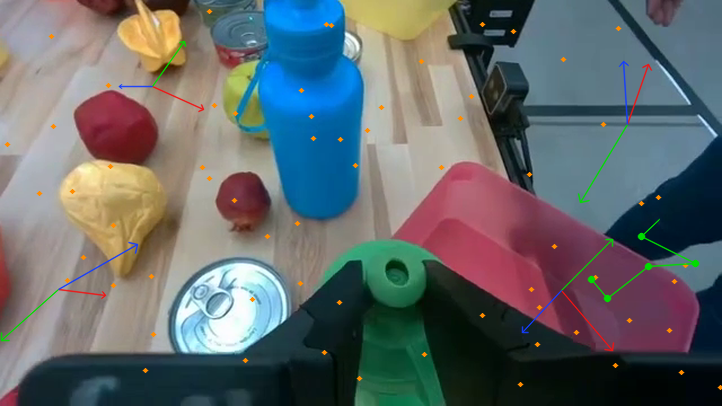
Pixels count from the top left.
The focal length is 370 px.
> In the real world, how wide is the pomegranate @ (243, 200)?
42 mm
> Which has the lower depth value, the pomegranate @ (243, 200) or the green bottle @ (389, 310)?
the green bottle
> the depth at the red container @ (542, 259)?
314 mm
